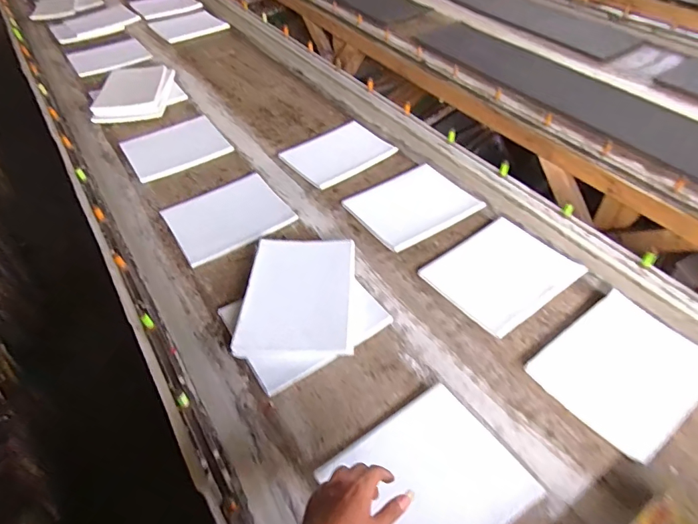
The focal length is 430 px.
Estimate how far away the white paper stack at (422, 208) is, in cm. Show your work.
Opposite edges: (342, 202), (485, 206)
Real span ≈ 35.8 cm
Span in pixels = √((485 - 342)² + (206 - 202)²) = 143 px
Depth = focal length × real span / span in pixels = 430 × 35.8 / 143 = 107.7 cm
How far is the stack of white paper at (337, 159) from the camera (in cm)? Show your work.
Opposite edges: (278, 156), (397, 149)
Real span ≈ 34.1 cm
Span in pixels = √((397 - 278)² + (156 - 149)²) = 119 px
Depth = focal length × real span / span in pixels = 430 × 34.1 / 119 = 123.2 cm
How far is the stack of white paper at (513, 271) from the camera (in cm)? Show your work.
Opposite edges: (418, 275), (587, 271)
Real span ≈ 36.5 cm
Span in pixels = √((587 - 418)² + (275 - 271)²) = 169 px
Depth = focal length × real span / span in pixels = 430 × 36.5 / 169 = 92.9 cm
